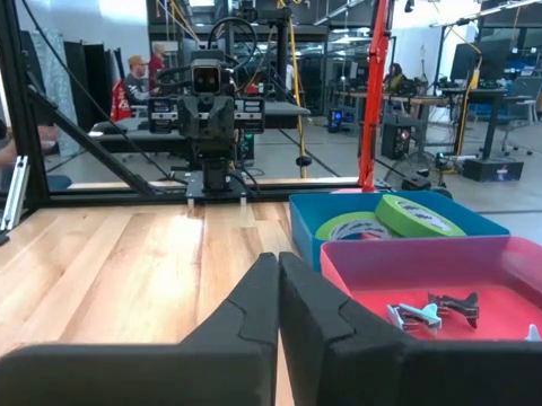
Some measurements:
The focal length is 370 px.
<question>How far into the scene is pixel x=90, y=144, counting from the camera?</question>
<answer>Around 68.4 centimeters.</answer>
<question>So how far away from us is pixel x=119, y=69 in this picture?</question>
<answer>I'd say 449.1 centimeters.</answer>
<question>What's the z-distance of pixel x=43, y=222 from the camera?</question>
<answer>It's 63.9 centimeters away.</answer>
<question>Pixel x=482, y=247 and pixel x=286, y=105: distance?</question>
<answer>That's roughly 109.2 centimeters.</answer>
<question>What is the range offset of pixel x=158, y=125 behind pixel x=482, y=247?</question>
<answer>Estimated 11.8 centimeters.</answer>
